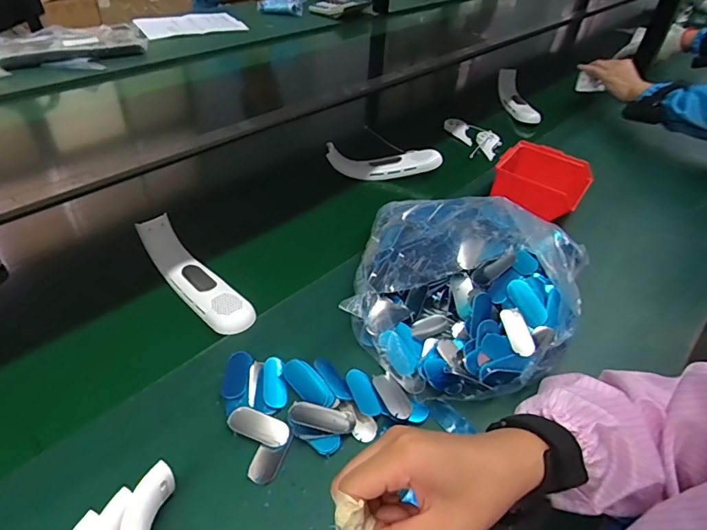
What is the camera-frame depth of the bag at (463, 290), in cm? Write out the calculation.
Opposite edges: (338, 304), (581, 304)
Real size across the line of sight ≈ 28.6 cm
Size in pixels = 581 - 338 = 243 px
Focal length ≈ 460 px
Distance from the camera = focal length × real size / size in pixels = 460 × 28.6 / 243 = 54.1 cm
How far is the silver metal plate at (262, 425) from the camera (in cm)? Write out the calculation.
Opposite edges: (229, 415), (288, 440)
Real size across the line of sight ≈ 6.1 cm
Size in pixels = √((288 - 229)² + (440 - 415)²) = 64 px
Distance from the camera = focal length × real size / size in pixels = 460 × 6.1 / 64 = 43.8 cm
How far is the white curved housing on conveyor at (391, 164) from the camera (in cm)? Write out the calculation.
Opposite edges: (325, 156), (442, 164)
Real size across the line of sight ≈ 20.9 cm
Size in pixels = √((442 - 325)² + (164 - 156)²) = 117 px
Distance from the camera = focal length × real size / size in pixels = 460 × 20.9 / 117 = 82.2 cm
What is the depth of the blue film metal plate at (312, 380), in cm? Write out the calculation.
Opposite edges: (290, 360), (331, 407)
Real size across the line of sight ≈ 6.4 cm
Size in pixels = √((331 - 290)² + (407 - 360)²) = 62 px
Distance from the camera = focal length × real size / size in pixels = 460 × 6.4 / 62 = 47.5 cm
